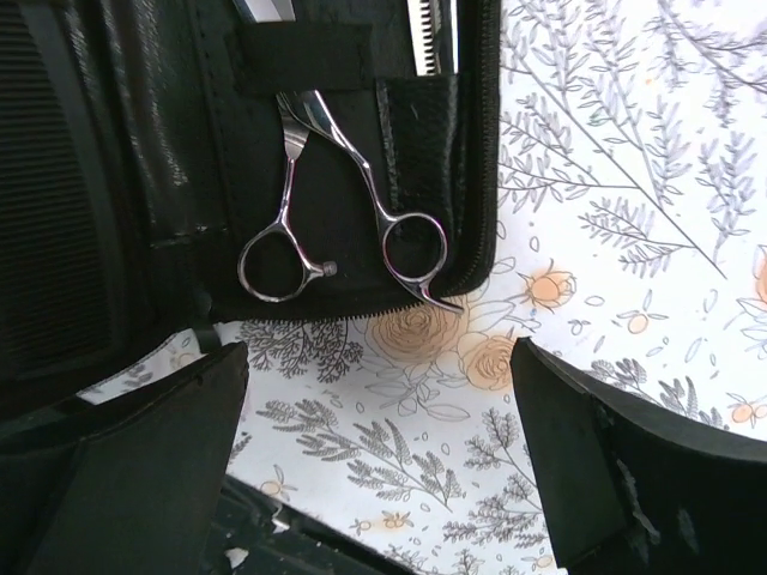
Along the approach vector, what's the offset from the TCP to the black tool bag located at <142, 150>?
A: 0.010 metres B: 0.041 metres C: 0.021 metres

B: 0.041 metres

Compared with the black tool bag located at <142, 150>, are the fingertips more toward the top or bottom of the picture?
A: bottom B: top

A: bottom

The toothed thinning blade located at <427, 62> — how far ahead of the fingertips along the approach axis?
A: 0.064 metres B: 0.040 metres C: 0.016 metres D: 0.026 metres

A: 0.064 metres

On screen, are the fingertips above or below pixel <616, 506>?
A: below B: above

B: above

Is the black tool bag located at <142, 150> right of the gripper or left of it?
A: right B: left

B: left

